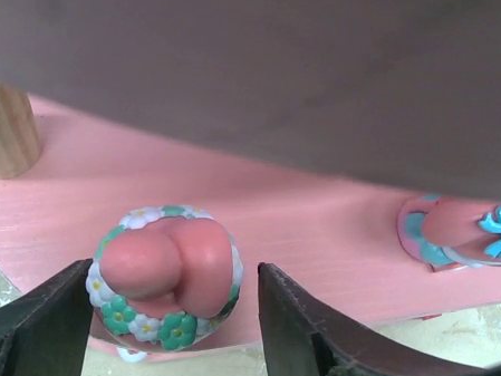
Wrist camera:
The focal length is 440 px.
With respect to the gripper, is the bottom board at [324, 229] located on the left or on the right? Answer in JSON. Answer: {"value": "right"}
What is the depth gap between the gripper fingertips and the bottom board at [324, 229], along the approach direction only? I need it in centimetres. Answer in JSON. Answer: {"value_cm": 3}
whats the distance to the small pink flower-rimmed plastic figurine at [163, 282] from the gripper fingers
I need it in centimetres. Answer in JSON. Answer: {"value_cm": 5}
